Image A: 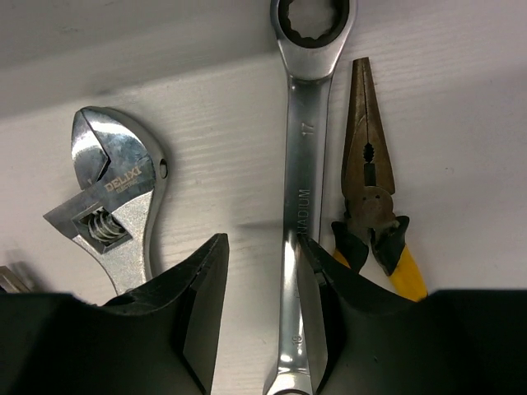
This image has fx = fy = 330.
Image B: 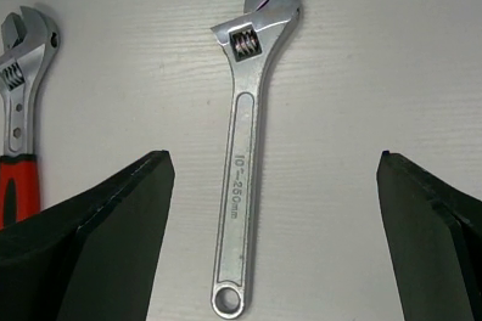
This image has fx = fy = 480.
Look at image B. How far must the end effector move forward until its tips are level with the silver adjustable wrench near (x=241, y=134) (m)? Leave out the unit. 0.120
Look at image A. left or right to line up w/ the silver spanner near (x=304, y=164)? right
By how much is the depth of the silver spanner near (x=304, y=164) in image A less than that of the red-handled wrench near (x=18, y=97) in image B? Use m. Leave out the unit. 0.244
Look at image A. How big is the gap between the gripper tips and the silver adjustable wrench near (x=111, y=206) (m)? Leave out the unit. 0.071
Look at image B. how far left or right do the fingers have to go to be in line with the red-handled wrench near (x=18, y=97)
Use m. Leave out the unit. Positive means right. -0.207
